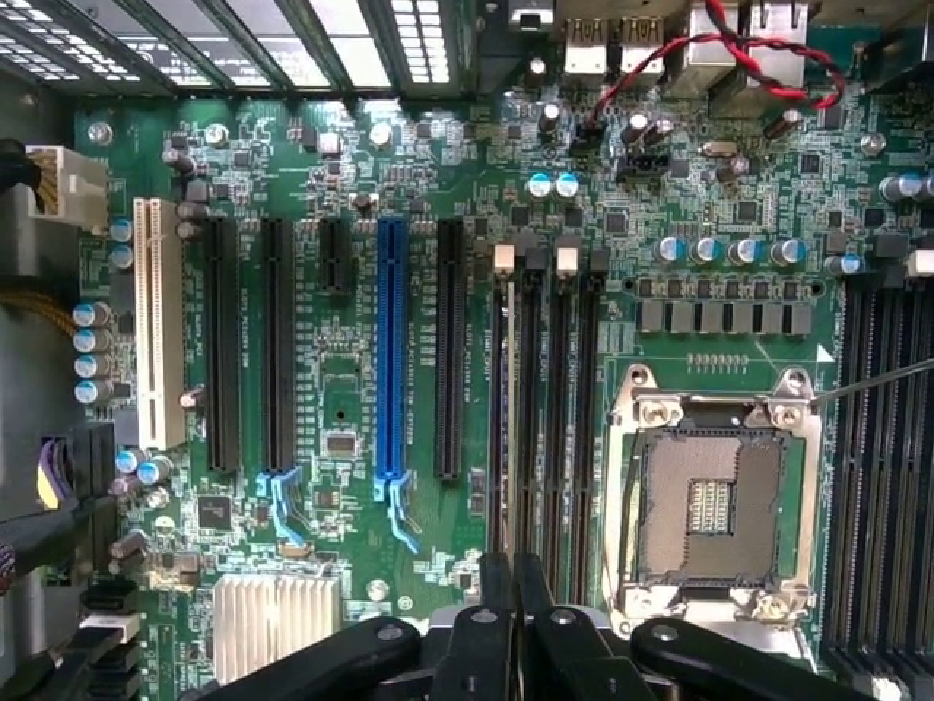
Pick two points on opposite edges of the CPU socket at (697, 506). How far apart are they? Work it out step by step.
True size ≈ 7.8 cm
Edges: (605, 503), (816, 512)
Size in pixels = sqrt((816 - 605)^2 + (512 - 503)^2) = 211 px
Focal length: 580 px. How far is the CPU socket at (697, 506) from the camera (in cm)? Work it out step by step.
Distance from the camera = focal length * true size / size in pixels = 580 * 7.8 / 211 = 21.4 cm
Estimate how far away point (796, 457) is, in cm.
20.7
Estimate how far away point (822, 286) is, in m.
0.202
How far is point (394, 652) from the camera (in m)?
0.089
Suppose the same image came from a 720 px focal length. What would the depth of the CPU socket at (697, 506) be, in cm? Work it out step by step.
Distance from the camera = focal length * true size / size in pixels = 720 * 7.8 / 211 = 26.6 cm
